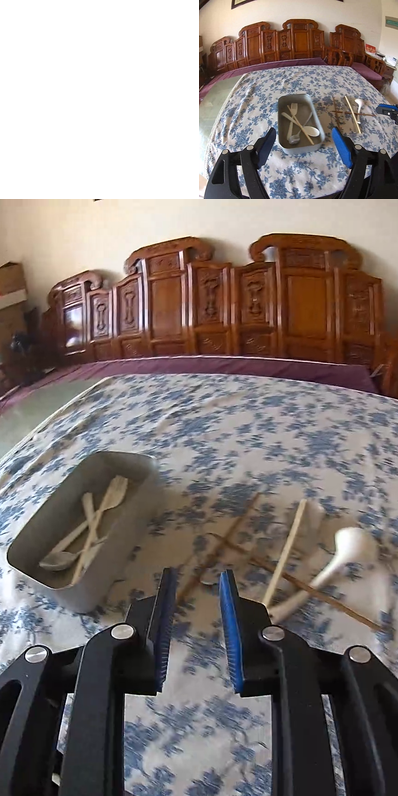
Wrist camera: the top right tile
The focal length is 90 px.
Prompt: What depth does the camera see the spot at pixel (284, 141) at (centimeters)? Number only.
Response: 26.6

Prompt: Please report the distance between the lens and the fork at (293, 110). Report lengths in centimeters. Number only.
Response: 35.7

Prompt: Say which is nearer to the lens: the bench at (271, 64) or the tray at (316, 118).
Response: tray

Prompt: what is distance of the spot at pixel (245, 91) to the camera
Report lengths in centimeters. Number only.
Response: 49.3

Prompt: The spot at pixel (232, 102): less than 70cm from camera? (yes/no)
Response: yes

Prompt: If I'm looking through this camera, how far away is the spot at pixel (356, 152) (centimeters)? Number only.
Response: 6.3

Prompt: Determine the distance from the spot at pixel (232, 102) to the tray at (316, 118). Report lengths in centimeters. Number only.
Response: 44.5

